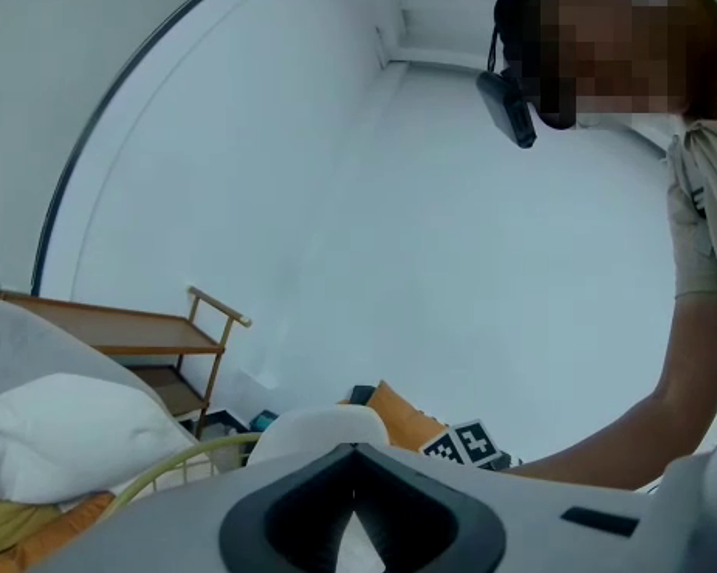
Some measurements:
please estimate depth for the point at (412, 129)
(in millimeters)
1327
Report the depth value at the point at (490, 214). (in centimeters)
109.9
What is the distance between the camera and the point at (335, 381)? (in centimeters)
113.5
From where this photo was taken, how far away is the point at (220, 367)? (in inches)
42.4
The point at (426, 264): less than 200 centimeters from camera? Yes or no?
Yes.
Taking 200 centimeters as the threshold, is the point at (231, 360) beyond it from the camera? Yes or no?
No.
